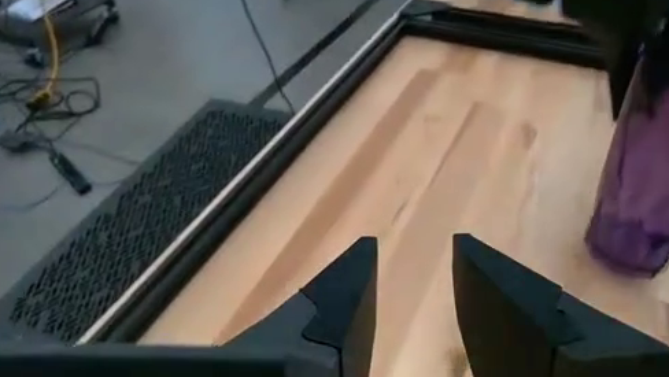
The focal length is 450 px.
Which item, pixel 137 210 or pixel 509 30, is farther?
pixel 137 210

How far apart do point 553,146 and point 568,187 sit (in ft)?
0.200

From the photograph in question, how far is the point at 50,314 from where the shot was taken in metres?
0.633

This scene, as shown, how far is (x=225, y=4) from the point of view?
272.9 centimetres

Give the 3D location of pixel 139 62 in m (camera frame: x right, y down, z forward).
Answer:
(-0.986, -0.641, 2.332)

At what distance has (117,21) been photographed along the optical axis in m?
2.660

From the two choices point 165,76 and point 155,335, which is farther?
point 165,76

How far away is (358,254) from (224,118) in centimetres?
86.3

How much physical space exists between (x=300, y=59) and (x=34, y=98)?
1212mm

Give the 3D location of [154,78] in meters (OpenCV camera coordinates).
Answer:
(-0.859, -0.527, 2.201)

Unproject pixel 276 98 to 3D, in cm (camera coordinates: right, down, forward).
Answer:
(-25.4, -40.1, 199.4)

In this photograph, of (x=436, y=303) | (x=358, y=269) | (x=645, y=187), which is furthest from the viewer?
(x=436, y=303)

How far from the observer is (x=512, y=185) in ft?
1.363

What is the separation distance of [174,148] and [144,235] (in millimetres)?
206

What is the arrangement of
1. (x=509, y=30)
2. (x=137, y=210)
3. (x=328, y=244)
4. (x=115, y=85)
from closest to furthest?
(x=328, y=244) < (x=509, y=30) < (x=137, y=210) < (x=115, y=85)

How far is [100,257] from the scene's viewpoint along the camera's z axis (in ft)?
2.282

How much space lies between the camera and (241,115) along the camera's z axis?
0.914 m

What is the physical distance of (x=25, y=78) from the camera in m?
2.283

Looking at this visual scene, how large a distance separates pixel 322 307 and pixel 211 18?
2.816 m

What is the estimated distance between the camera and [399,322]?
1.089 ft

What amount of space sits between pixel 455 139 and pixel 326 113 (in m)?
0.148

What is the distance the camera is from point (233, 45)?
2363mm
